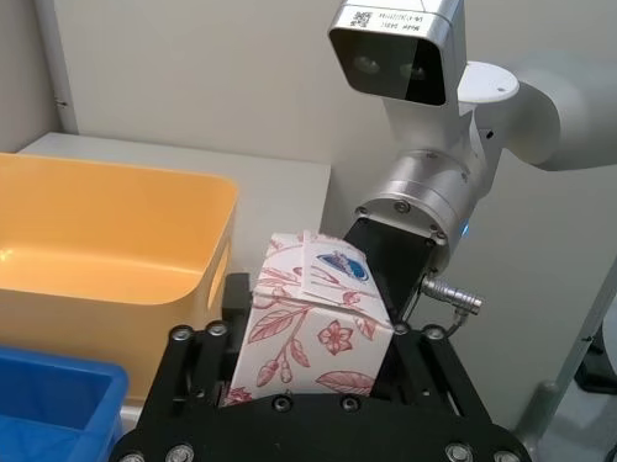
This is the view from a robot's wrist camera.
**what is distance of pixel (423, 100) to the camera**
Roughly 0.195 m

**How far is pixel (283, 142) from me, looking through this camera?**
Roughly 0.746 m

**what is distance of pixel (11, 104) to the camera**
Roughly 0.665 m

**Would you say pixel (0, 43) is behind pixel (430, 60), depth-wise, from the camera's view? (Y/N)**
Y

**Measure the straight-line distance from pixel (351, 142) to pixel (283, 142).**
Roughly 0.104 m

